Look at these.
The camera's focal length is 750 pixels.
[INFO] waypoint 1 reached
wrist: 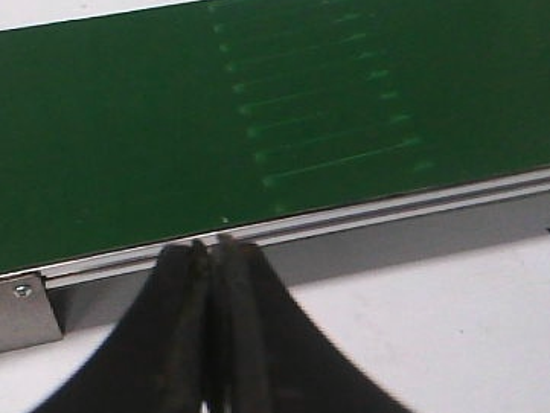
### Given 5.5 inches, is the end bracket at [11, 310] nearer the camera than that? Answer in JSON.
{"answer": false}

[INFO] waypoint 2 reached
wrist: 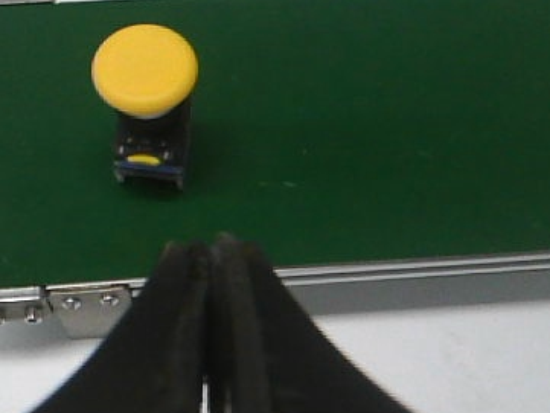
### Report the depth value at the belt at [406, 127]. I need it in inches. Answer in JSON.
{"answer_in": 13.6}

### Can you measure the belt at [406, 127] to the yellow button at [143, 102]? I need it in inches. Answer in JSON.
{"answer_in": 5.3}

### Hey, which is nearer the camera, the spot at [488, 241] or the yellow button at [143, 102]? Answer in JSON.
{"answer": "yellow button at [143, 102]"}

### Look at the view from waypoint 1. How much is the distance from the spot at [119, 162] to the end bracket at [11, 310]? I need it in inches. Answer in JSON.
{"answer_in": 3.2}

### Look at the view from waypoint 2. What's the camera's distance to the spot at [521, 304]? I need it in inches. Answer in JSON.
{"answer_in": 15.4}

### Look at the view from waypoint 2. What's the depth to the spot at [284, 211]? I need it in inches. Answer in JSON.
{"answer_in": 12.8}

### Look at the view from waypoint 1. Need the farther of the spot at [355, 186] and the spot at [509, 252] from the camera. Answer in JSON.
{"answer": "spot at [509, 252]"}

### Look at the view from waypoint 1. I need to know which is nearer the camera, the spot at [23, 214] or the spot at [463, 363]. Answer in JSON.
{"answer": "spot at [23, 214]"}

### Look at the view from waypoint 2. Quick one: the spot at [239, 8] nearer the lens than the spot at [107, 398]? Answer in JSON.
{"answer": false}

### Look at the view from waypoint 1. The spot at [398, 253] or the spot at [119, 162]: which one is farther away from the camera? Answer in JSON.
{"answer": "spot at [398, 253]"}

